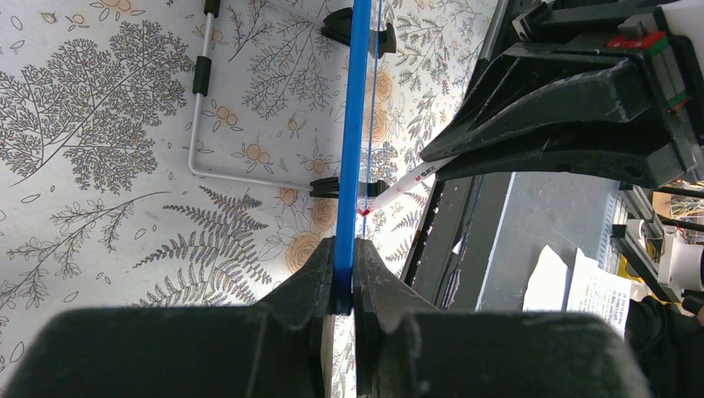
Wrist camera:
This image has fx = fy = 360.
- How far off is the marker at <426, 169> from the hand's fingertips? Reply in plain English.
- My estimate: 10.5 centimetres.
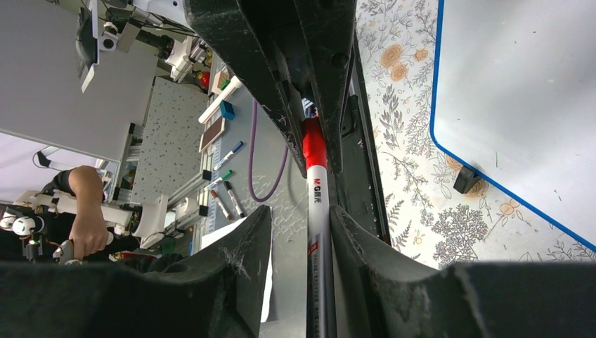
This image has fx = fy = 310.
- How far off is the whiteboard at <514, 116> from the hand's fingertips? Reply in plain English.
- My estimate: 21.6 centimetres.
